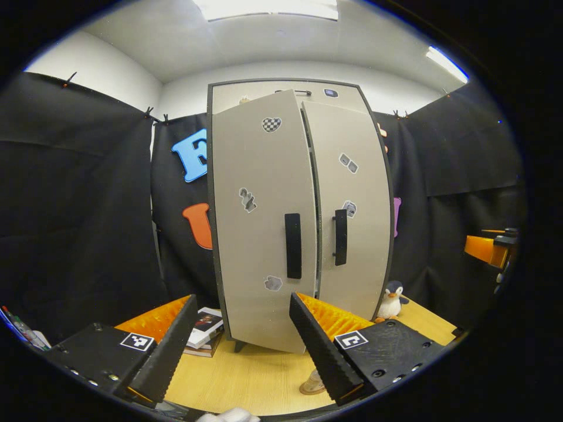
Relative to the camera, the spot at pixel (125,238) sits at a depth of 0.677 meters.
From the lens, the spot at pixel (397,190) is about 1.019 meters away.
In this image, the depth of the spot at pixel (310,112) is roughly 0.363 meters.
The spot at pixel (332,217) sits 0.379 meters from the camera.
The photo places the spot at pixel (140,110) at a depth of 0.708 meters.
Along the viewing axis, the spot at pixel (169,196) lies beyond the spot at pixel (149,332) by 0.892 meters.
